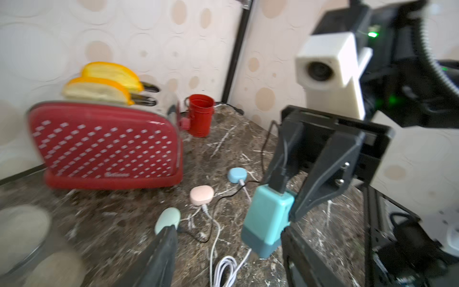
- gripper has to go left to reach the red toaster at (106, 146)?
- Yes
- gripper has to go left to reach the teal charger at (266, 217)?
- No
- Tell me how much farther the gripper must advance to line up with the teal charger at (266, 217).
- 22 mm
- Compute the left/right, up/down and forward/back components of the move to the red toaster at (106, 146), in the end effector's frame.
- Left 228 mm, down 52 mm and forward 205 mm
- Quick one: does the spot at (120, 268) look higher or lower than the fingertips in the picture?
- Lower
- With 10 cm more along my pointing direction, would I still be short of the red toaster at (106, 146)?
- Yes
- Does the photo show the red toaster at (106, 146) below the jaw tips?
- No
